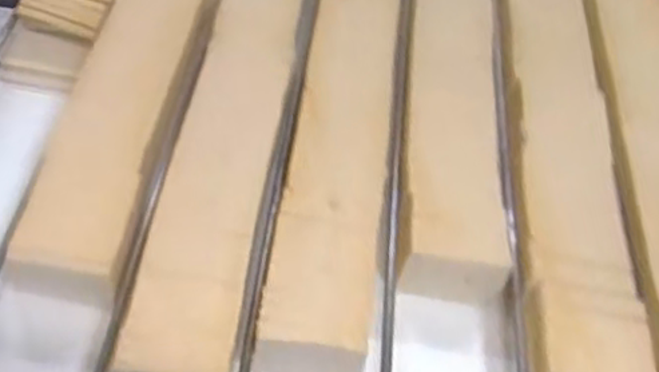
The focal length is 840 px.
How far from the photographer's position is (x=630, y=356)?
60.4 centimetres

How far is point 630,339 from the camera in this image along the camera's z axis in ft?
2.014

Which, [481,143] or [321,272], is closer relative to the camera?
[321,272]

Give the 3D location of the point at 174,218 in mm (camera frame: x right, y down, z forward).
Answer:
(-114, 24, 608)

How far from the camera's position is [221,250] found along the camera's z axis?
59.3cm

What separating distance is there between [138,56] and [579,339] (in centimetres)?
42.9

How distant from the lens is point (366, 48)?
77.4 cm

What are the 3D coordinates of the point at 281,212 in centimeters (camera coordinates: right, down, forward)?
(-3.7, 1.9, 63.3)

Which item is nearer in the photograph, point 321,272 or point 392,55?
point 321,272

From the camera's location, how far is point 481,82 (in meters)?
0.761

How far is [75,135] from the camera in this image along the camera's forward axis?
0.684 meters

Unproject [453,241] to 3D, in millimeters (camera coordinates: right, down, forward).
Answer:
(92, 41, 643)

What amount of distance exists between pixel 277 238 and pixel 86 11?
0.311 meters

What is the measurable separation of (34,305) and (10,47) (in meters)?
0.279

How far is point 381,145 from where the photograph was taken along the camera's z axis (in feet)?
2.284

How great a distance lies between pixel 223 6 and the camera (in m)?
0.771

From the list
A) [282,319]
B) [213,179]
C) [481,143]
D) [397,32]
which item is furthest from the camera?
[397,32]

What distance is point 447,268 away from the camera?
0.635 meters

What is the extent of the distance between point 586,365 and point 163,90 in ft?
1.287

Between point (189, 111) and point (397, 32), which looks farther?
point (397, 32)

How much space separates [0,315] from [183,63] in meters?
0.264

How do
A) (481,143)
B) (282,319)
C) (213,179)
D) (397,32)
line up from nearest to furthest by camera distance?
(282,319) < (213,179) < (481,143) < (397,32)

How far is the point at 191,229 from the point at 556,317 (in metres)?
0.265
